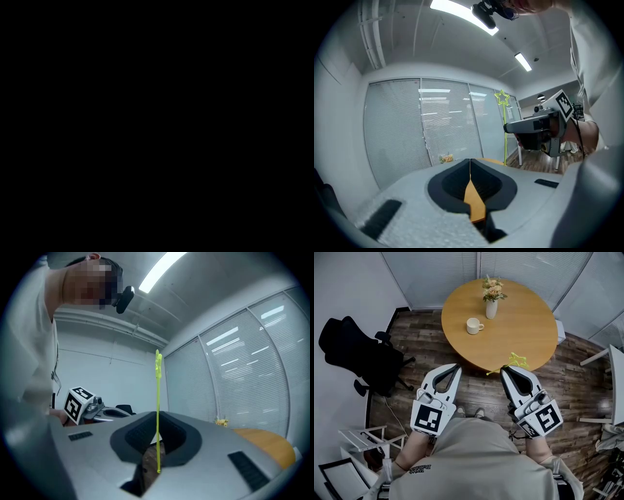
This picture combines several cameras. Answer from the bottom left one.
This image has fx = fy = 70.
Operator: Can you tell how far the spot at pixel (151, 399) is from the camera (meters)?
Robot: The depth is 1.752 m.
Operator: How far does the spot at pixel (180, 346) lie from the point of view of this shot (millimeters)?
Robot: The camera is 1581 mm from the spot at pixel (180, 346).
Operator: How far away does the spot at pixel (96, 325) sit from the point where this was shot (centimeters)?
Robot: Close to 114.6 cm.
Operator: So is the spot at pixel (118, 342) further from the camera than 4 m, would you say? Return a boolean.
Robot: False
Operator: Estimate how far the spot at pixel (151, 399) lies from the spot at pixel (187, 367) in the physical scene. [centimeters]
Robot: My estimate is 110.1 cm.
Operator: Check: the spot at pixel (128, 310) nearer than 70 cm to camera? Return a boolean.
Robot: False
